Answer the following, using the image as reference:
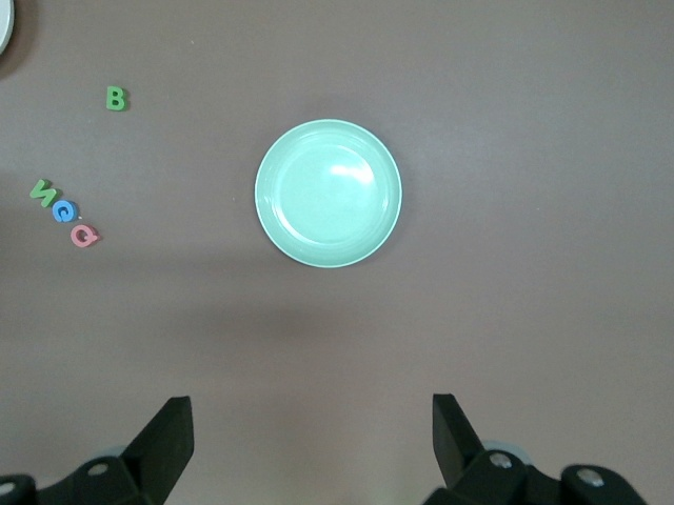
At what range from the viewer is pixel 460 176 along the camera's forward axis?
56.0cm

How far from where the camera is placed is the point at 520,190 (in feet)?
1.83

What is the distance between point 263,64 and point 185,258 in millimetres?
293

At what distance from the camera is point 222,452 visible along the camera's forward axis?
63.4 centimetres

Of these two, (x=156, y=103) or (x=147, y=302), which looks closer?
(x=156, y=103)

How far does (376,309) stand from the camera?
1.938 feet

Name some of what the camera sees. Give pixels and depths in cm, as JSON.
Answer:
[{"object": "mint plate", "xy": [329, 193], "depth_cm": 56.6}]

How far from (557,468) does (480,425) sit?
0.451 ft

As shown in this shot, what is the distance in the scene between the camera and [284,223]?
0.57 metres

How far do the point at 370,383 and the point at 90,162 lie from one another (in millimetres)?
518

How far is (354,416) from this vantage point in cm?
61.5

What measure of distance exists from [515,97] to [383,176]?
0.671 feet

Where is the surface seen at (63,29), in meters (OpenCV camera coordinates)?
(-0.379, -0.308, 0.555)

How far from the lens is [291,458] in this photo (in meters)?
0.63

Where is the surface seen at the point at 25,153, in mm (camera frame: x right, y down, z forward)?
(-452, -146, 581)

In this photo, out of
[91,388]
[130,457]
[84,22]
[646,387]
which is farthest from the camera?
[91,388]

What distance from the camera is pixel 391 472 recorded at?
62.6 cm

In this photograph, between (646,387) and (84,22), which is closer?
(84,22)
